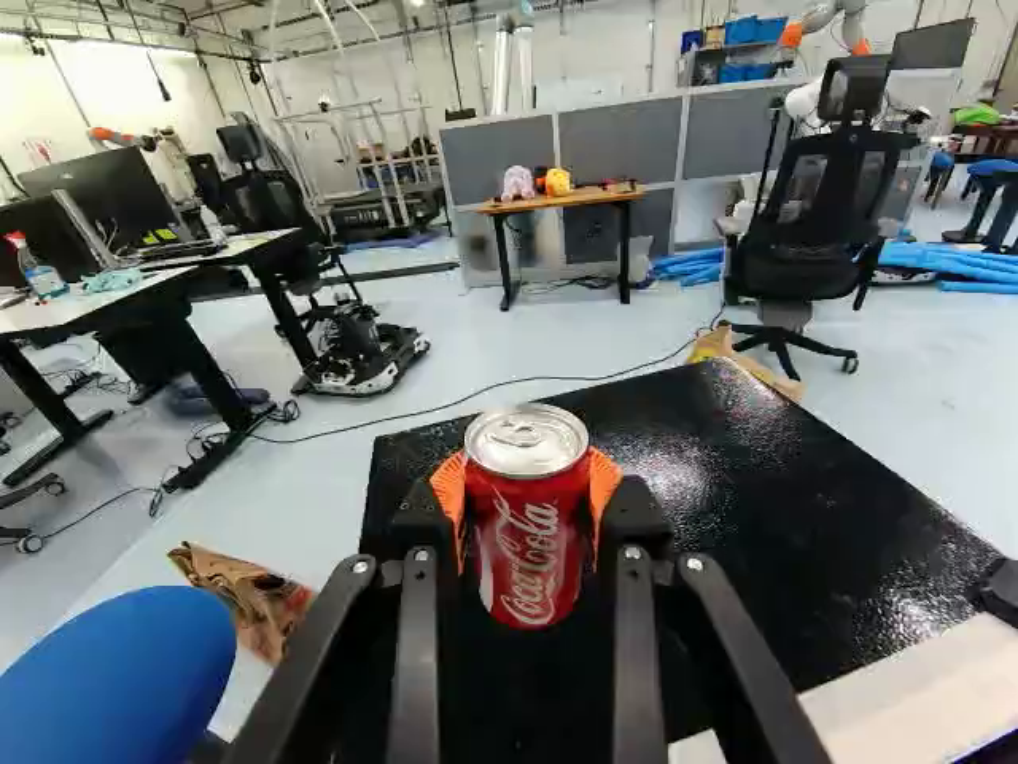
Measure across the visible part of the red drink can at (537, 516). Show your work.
Actual span ≈ 4.2 cm
Edge pixels: (474, 516), (579, 516)
Apparent span = 579 − 474 = 105 px
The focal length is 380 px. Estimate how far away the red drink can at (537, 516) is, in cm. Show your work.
Distance from the camera = focal length × actual span ÷ apparent span = 380 × 4.2 ÷ 105 = 15.2 cm
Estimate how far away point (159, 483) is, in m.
1.65
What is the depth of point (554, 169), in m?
2.42
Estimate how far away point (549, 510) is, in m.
0.14
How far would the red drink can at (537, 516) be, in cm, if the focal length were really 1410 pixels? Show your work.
Distance from the camera = focal length × actual span ÷ apparent span = 1410 × 4.2 ÷ 105 = 56.4 cm
